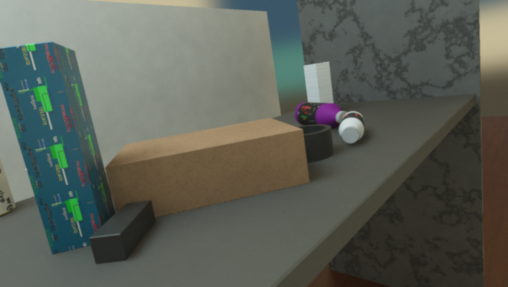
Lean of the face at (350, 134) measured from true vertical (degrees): 0
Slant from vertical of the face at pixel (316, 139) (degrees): 0
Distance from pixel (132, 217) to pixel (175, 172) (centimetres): 8.4
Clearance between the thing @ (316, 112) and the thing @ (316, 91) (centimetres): 7.8
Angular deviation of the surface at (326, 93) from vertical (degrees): 0
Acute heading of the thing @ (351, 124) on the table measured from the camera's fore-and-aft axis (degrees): 20
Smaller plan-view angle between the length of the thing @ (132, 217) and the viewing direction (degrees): 4
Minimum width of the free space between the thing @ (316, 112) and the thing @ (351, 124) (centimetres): 0.7
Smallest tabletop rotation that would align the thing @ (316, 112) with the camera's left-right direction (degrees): 69
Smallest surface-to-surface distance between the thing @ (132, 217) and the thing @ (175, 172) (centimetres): 0.6
